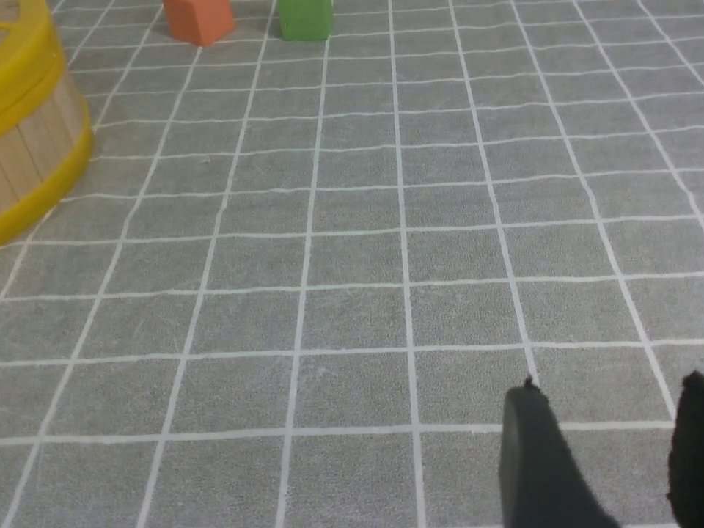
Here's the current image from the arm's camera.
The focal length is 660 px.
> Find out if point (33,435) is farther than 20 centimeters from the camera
yes
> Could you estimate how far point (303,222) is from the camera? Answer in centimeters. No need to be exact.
35 centimeters
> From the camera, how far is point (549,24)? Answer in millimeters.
496 millimeters
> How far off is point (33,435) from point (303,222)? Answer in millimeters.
160 millimeters
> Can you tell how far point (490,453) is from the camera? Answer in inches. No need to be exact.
9 inches
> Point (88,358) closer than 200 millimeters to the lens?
no
